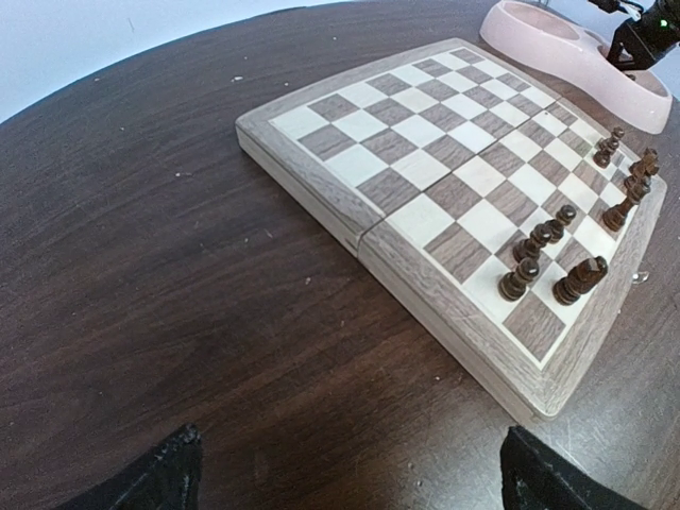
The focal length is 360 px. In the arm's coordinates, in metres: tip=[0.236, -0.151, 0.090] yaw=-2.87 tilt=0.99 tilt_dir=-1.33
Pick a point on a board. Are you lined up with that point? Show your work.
Board: pixel (446, 182)
Going straight down, the gripper lands at: (345, 457)
Error right in the picture ≈ 0.063 m
Error up in the picture ≈ 0.159 m
Picture right, in the arm's axes = (cos(yaw), sin(yaw)) = (cos(-2.87), sin(-2.87)) = (-0.963, -0.268)
Picture up, in the arm's axes = (-sin(yaw), cos(yaw)) = (0.268, -0.963)
Move = error right × picture right + error up × picture up = 0.063 × (-0.963, -0.268) + 0.159 × (0.268, -0.963) = (-0.018, -0.170) m
Goal = tip + move = (0.236, -0.151) + (-0.018, -0.170) = (0.218, -0.321) m
Distance to move = √((-0.018)² + (-0.170)²) = 0.171 m
Lined up (within 0.02 m)? 0.171 ≥ 0.02, so no
